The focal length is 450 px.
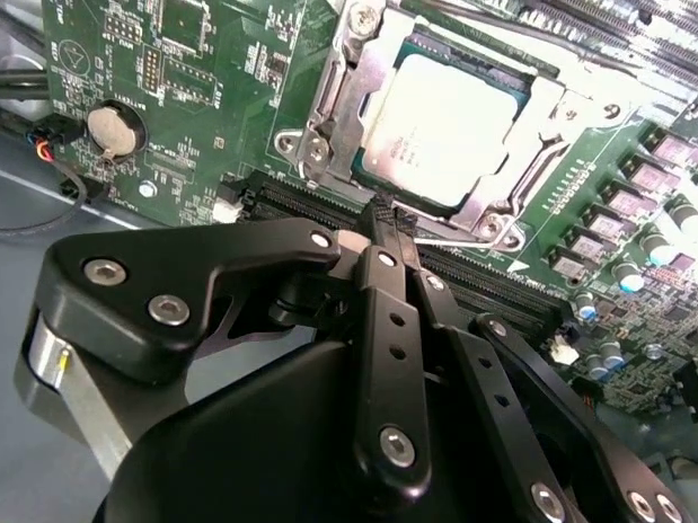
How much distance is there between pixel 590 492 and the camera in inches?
3.24

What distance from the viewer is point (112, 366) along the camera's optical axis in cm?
6.9

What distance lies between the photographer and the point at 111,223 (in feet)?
0.645

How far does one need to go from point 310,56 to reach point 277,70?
13 mm

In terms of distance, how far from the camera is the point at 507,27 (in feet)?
0.423

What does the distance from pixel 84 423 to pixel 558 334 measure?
0.169 m

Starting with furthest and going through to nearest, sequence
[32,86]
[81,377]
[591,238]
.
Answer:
[32,86], [591,238], [81,377]

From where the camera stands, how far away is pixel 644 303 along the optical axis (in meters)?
0.179

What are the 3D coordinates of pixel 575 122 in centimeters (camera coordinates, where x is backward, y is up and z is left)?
(-13.9, 4.4, -7.1)

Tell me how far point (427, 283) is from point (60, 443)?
0.116 metres

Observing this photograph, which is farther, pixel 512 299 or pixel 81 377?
pixel 512 299

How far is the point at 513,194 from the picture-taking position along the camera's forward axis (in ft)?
0.514

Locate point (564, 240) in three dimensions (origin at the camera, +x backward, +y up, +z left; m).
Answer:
(-0.168, 0.008, -0.081)

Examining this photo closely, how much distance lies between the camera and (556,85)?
13.3 centimetres

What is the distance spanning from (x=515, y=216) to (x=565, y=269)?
1.17 inches

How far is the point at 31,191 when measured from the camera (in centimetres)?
19.3

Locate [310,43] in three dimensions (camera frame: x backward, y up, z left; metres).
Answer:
(-0.144, 0.071, 0.012)

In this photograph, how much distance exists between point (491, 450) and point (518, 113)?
10.7 cm

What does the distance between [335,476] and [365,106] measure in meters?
0.117

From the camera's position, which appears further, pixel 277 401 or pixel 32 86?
pixel 32 86

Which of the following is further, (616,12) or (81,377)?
(616,12)

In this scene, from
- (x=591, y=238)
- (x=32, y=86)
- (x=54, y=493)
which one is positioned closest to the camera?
(x=54, y=493)

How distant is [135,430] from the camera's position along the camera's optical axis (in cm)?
6.3
